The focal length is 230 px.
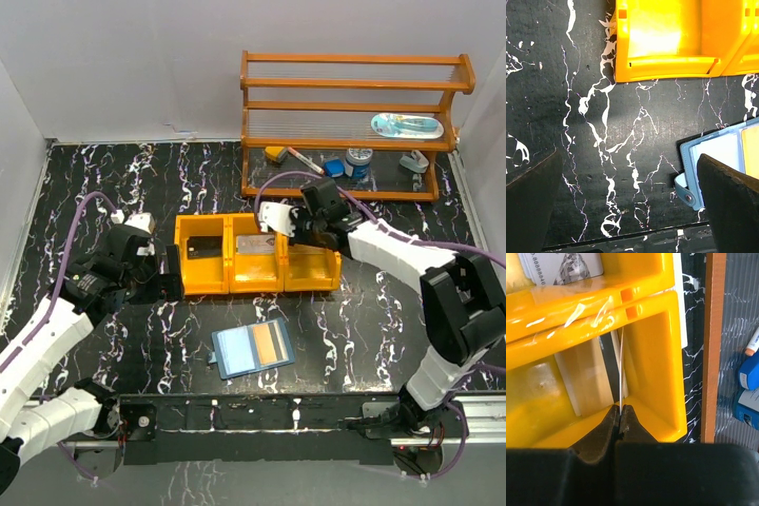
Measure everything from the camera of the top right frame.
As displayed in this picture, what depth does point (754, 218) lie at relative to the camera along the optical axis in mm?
78

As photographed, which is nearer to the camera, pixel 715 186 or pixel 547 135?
pixel 715 186

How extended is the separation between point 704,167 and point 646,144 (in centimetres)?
16.3

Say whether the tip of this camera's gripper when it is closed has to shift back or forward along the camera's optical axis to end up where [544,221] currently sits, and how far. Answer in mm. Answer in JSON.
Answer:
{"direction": "back", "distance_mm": 29}

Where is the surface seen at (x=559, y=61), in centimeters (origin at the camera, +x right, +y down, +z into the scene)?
(-8.2, -7.1, 25.3)

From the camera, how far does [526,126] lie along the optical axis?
261 millimetres

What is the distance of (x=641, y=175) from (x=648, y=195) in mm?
32

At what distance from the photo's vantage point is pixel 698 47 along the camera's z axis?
0.897 feet

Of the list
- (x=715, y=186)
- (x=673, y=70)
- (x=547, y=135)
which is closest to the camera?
(x=715, y=186)

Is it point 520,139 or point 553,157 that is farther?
point 520,139

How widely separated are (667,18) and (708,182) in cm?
20.7

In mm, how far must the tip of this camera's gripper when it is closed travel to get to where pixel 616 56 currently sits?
100

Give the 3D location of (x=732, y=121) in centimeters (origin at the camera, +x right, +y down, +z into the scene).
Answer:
(13.7, -0.7, 31.1)

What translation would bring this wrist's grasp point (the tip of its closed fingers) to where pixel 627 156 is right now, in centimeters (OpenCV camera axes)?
(-0.3, 2.0, 14.3)

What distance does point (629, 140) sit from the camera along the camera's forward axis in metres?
0.288

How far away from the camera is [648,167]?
0.991 ft

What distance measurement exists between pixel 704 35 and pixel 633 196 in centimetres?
22.1

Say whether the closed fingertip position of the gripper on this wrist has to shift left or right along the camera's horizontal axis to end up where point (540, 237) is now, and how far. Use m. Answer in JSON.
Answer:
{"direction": "left", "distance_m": 0.044}

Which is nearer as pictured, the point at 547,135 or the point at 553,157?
the point at 553,157

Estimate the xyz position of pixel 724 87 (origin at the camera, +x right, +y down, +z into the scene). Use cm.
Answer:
(12.0, -5.1, 29.8)

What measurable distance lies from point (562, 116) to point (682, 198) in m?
0.192

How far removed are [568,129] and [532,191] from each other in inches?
6.64

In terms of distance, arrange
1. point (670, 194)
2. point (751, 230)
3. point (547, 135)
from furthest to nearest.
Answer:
1. point (670, 194)
2. point (547, 135)
3. point (751, 230)

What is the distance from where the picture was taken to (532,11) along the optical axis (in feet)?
0.776

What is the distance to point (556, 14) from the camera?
0.242m

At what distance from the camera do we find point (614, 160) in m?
0.290

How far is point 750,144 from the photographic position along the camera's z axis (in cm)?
31.2
